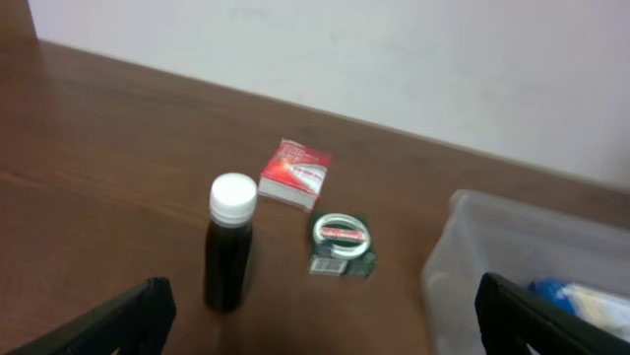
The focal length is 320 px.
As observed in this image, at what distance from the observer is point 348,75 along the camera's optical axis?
1.878ft

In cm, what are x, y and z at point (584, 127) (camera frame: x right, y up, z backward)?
(48.7, 9.3, -57.8)

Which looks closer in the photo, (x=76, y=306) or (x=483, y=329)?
(x=483, y=329)

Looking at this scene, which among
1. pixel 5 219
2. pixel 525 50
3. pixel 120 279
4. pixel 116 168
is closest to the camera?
pixel 120 279

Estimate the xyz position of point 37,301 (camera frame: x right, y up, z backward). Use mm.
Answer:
(-203, -89, -229)

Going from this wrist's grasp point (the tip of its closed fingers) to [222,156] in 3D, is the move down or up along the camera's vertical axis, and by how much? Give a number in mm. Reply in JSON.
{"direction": "up", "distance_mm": 63}

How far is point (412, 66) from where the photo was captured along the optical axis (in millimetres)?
552

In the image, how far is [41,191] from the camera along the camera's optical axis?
310 mm

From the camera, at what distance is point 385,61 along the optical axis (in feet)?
1.812

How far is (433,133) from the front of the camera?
616 mm

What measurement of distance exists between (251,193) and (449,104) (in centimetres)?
48.9

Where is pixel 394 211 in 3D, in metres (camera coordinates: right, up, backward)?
(0.099, -0.043, -0.414)

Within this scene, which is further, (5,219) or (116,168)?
(116,168)

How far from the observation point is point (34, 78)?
0.479m

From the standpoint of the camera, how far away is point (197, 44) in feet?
1.882

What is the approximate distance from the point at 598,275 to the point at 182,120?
0.549 meters

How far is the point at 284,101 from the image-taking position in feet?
2.016

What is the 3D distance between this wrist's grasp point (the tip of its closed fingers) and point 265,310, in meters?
0.190

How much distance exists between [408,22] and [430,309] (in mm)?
435

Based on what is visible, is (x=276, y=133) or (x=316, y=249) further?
(x=276, y=133)

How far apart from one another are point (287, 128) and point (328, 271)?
286 millimetres

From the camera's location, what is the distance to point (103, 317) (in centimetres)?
6.8

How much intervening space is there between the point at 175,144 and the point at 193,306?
0.242 meters

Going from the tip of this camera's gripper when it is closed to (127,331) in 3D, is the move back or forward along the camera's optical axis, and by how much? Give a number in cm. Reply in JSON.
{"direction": "back", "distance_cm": 2.1}

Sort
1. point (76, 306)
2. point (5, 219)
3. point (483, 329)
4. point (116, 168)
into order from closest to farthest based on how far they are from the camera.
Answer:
1. point (483, 329)
2. point (76, 306)
3. point (5, 219)
4. point (116, 168)

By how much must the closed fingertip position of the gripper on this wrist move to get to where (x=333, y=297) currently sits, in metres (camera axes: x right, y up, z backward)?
(0.015, -0.074, -0.194)

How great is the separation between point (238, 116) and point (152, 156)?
0.167 metres
